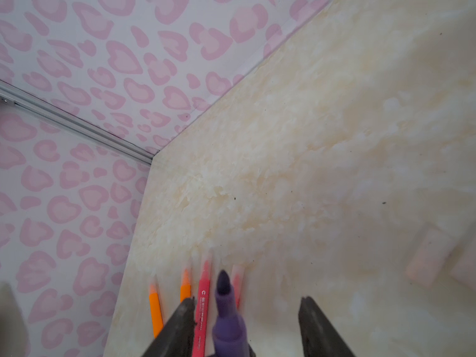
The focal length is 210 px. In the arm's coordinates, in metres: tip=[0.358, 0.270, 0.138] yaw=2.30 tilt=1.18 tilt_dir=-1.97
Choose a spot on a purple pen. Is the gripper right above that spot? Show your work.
Purple pen: pixel (229, 332)
Spot straight below the gripper: (242, 310)
Error right in the image ≈ 0.001 m
Error up in the image ≈ -0.008 m
Image right, in the arm's axes = (cos(yaw), sin(yaw)) = (cos(2.30), sin(2.30)) = (-0.666, 0.746)
Image up, in the arm's axes = (-sin(yaw), cos(yaw)) = (-0.746, -0.666)
Move = error right * image right + error up * image up = 0.001 * (-0.666, 0.746) + (-0.008) * (-0.746, -0.666) = (0.005, 0.006) m
New position = tip + move = (0.358, 0.270) + (0.005, 0.006) = (0.363, 0.276) m
Distance to move = sqrt(0.005^2 + 0.006^2) = 0.008 m
Lined up (within 0.02 m)? 0.008 < 0.02, so yes
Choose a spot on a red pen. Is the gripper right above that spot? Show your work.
Red pen: pixel (206, 260)
Spot straight below the gripper: (242, 310)
Error right in the image ≈ -0.207 m
Error up in the image ≈ 0.071 m
Image right, in the arm's axes = (cos(yaw), sin(yaw)) = (cos(2.30), sin(2.30)) = (-0.666, 0.746)
Image up, in the arm's axes = (-sin(yaw), cos(yaw)) = (-0.746, -0.666)
Move = error right * image right + error up * image up = -0.207 * (-0.666, 0.746) + 0.071 * (-0.746, -0.666) = (0.085, -0.202) m
New position = tip + move = (0.358, 0.270) + (0.085, -0.202) = (0.443, 0.068) m
Distance to move = sqrt(0.085^2 + (-0.202)^2) = 0.219 m
Lined up (within 0.02 m)? 0.219 >= 0.02, so no
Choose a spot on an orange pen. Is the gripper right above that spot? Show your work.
Orange pen: pixel (153, 289)
Spot straight below the gripper: (242, 310)
Error right in the image ≈ -0.365 m
Error up in the image ≈ 0.042 m
Image right, in the arm's axes = (cos(yaw), sin(yaw)) = (cos(2.30), sin(2.30)) = (-0.666, 0.746)
Image up, in the arm's axes = (-sin(yaw), cos(yaw)) = (-0.746, -0.666)
Move = error right * image right + error up * image up = -0.365 * (-0.666, 0.746) + 0.042 * (-0.746, -0.666) = (0.212, -0.300) m
New position = tip + move = (0.358, 0.270) + (0.212, -0.300) = (0.570, -0.030) m
Distance to move = sqrt(0.212^2 + (-0.300)^2) = 0.367 m
Lined up (within 0.02 m)? 0.367 >= 0.02, so no
